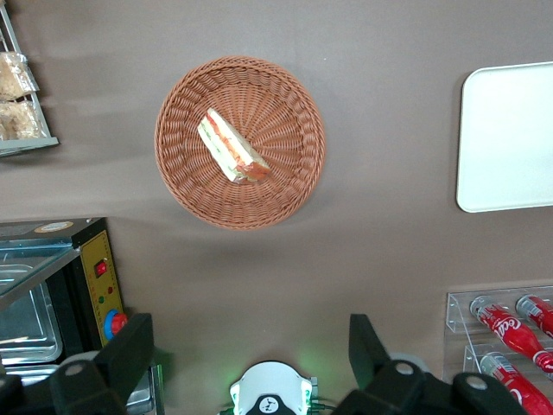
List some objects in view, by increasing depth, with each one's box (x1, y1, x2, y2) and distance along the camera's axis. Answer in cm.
1. packaged bread: [198, 108, 270, 183], 51.8 cm
2. packaged bread: [0, 101, 46, 139], 57.0 cm
3. round wicker basket: [155, 56, 326, 230], 59.1 cm
4. red soda bottle: [470, 296, 553, 374], 60.9 cm
5. white rectangular tray: [457, 62, 553, 213], 63.3 cm
6. red soda bottle: [480, 352, 553, 415], 65.3 cm
7. clear acrylic rack: [442, 286, 553, 400], 74.8 cm

